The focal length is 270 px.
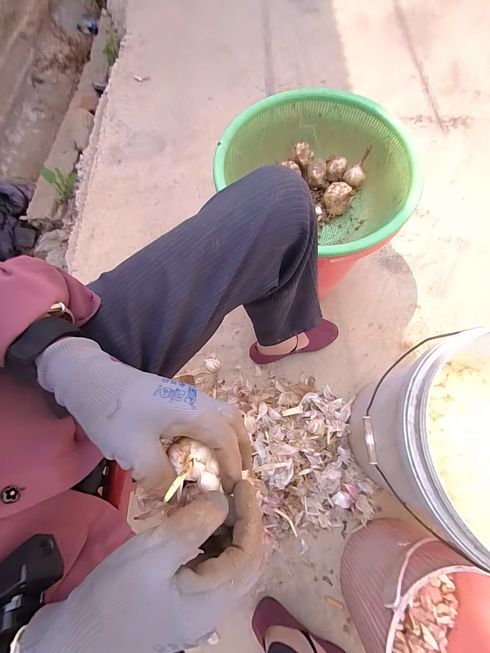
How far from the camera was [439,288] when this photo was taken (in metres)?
0.78

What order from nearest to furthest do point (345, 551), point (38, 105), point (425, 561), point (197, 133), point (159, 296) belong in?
point (159, 296), point (425, 561), point (345, 551), point (197, 133), point (38, 105)

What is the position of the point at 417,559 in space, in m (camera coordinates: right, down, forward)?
(0.264, 0.356, 0.416)

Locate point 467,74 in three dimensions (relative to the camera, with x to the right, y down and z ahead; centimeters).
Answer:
(88.3, -99.9, 107.8)

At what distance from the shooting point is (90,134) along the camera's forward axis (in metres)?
1.00

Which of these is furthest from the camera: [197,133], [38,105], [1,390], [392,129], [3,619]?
[38,105]

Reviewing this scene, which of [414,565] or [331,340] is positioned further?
[331,340]

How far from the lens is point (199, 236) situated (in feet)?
0.92

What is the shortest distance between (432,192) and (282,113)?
24.63 inches

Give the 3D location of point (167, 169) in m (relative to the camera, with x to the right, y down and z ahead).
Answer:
(-0.271, -0.548, 0.947)

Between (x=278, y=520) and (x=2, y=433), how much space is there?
55.6 centimetres

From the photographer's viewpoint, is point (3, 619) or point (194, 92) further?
point (194, 92)

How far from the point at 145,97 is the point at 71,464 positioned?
133.9 cm

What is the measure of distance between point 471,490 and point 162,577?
0.54m

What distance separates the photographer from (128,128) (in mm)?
1000

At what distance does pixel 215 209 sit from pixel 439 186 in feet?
3.17

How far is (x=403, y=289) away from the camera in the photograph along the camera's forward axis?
78.3cm

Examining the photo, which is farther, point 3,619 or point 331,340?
point 331,340

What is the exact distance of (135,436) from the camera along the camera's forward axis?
19.4cm

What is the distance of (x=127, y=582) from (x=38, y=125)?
2.07 m

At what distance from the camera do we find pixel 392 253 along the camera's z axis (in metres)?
0.82

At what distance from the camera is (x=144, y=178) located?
3.026 feet

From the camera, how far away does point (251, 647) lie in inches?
20.87
